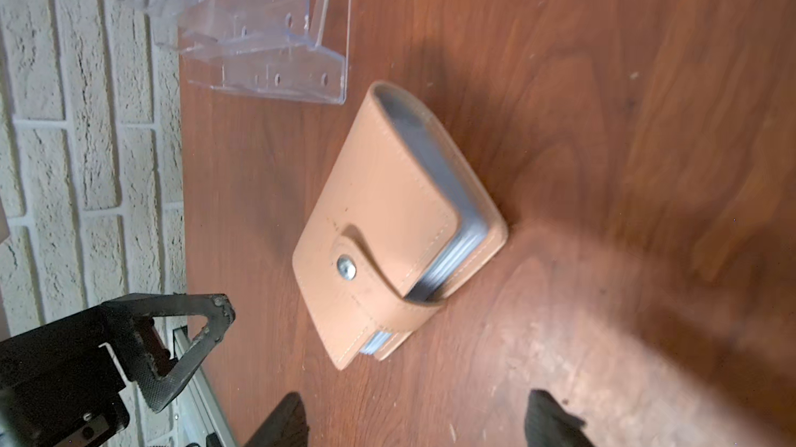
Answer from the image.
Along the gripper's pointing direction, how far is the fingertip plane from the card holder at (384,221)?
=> 2 inches
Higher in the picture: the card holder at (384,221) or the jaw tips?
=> the card holder at (384,221)
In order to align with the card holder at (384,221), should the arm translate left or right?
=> left
